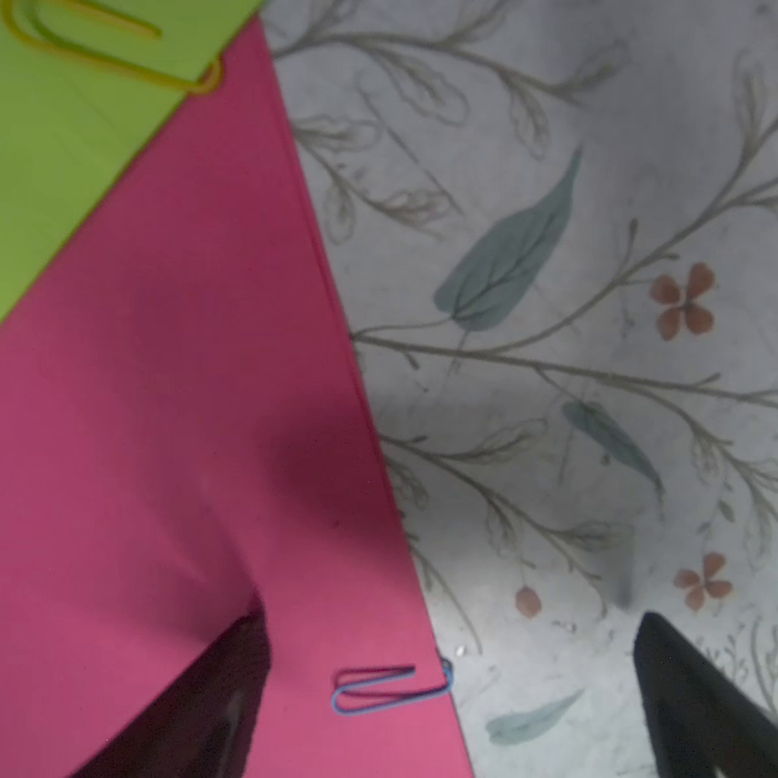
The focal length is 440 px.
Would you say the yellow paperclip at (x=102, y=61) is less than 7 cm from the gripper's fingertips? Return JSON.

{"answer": false}

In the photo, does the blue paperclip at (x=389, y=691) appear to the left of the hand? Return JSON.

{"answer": true}

